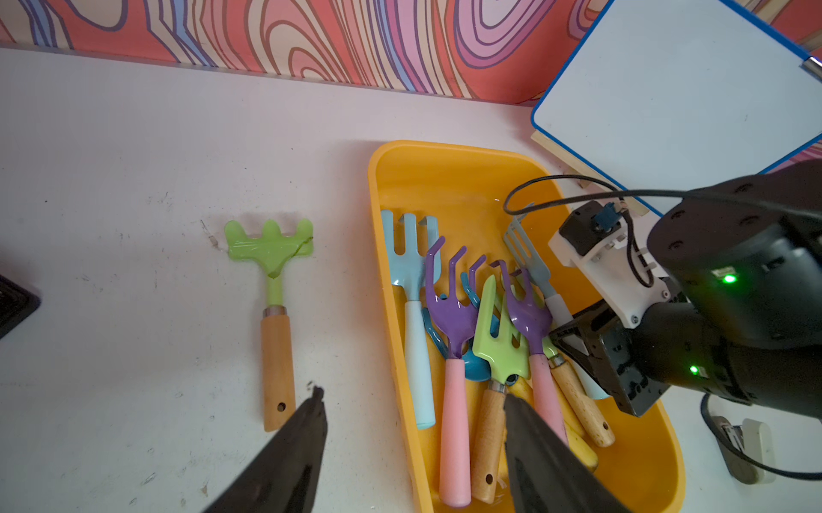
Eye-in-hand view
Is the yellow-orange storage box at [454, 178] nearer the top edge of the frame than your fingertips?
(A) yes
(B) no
(A)

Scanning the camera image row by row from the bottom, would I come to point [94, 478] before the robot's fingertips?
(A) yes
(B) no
(A)

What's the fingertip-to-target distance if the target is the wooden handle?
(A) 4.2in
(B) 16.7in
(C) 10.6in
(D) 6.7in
(D)

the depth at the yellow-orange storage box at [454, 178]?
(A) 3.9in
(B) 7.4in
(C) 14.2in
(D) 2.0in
(C)

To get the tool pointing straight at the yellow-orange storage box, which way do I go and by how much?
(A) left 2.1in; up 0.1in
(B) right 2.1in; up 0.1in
(B)

